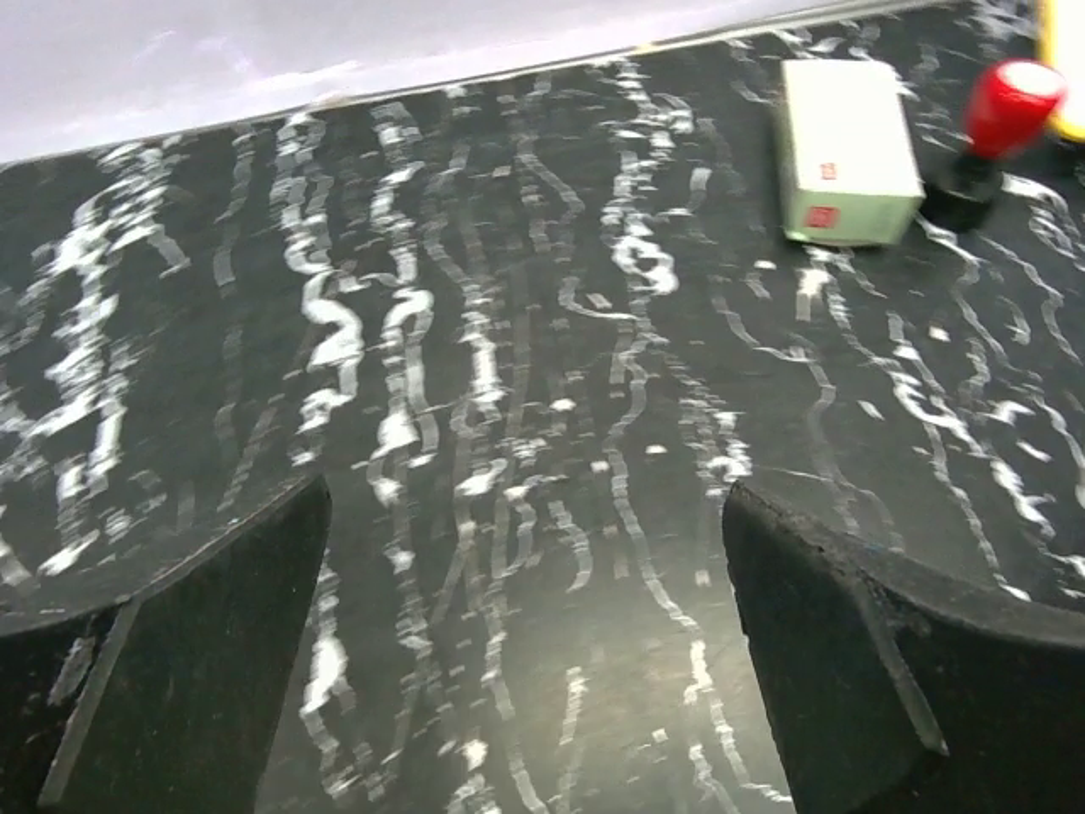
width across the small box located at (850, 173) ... 6.6 cm
